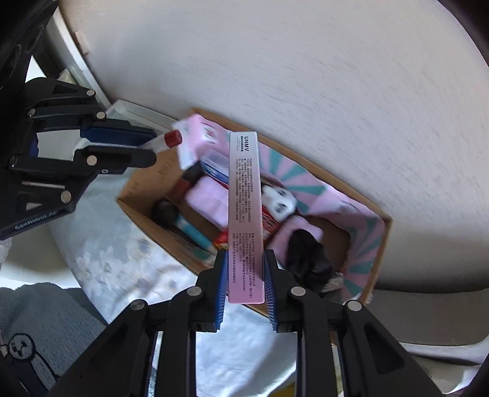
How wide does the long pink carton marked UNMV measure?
Roughly 2.2 centimetres.

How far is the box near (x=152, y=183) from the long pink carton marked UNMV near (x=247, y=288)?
Roughly 21.9 centimetres.

